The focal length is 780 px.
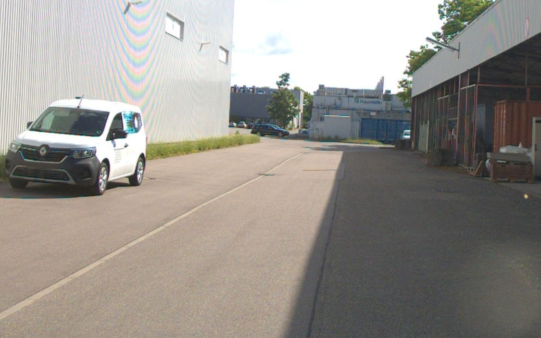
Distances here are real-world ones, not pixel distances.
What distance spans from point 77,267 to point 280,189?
1085 centimetres

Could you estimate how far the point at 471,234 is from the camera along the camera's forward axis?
11.4m

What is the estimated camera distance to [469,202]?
16409mm

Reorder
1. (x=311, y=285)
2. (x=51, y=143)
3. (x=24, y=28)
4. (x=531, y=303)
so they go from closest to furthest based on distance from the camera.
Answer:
(x=531, y=303) < (x=311, y=285) < (x=51, y=143) < (x=24, y=28)

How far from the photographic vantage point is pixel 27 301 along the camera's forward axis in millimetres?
7068

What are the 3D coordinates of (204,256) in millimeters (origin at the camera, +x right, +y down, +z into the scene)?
(-779, 985, 9358)

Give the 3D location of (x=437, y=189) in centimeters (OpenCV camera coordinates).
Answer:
(428, 51, 1979)

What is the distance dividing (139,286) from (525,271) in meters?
4.25

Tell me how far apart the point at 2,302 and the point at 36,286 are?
1.68 ft

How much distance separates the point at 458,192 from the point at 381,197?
2934 mm

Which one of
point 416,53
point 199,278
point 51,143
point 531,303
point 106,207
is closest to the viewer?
point 531,303

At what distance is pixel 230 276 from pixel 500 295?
2708mm

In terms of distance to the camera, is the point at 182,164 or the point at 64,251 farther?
the point at 182,164

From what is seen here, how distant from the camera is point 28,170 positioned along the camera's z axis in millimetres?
14856

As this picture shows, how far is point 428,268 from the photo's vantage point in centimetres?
859

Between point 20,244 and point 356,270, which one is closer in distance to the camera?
point 356,270

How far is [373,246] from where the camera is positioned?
10151 mm

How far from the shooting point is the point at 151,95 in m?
37.4

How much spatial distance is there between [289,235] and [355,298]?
400cm

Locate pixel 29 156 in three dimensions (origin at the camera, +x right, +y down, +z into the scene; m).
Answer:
(-4.48, -0.22, 14.67)

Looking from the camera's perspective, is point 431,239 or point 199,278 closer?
point 199,278

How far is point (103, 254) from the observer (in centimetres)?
943

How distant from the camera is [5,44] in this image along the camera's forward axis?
70.7 ft
